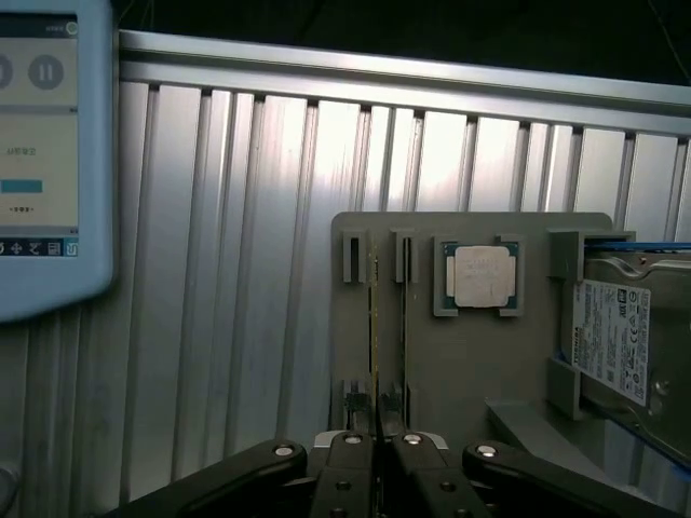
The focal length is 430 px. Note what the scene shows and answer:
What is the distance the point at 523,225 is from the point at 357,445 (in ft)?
0.84

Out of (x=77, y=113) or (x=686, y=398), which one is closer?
(x=686, y=398)

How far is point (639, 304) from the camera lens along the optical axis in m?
0.23

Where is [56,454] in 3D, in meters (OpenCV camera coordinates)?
(-0.225, 0.149, 0.328)

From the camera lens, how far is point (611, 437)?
1.074ft

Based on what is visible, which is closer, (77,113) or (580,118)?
(77,113)

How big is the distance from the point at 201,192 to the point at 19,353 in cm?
18.8

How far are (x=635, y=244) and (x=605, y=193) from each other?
0.281 feet

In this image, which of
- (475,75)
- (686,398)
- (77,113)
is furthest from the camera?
(475,75)

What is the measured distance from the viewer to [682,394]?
0.651ft

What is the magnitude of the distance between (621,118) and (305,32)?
3.158 ft

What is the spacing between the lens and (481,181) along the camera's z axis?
1.047 feet

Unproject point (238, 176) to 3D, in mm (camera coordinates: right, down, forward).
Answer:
(-80, -66, 319)

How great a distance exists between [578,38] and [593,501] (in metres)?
1.31

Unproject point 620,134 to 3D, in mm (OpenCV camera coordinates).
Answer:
(208, -98, 318)

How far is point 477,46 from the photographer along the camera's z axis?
3.557 ft

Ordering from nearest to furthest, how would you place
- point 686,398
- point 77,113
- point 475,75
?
point 686,398
point 77,113
point 475,75

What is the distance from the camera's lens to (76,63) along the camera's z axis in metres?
0.28

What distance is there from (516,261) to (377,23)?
0.99 metres

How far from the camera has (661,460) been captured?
32.8 centimetres

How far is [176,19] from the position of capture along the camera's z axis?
3.693 ft

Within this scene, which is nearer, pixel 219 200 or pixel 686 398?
pixel 686 398

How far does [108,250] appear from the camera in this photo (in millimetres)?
290
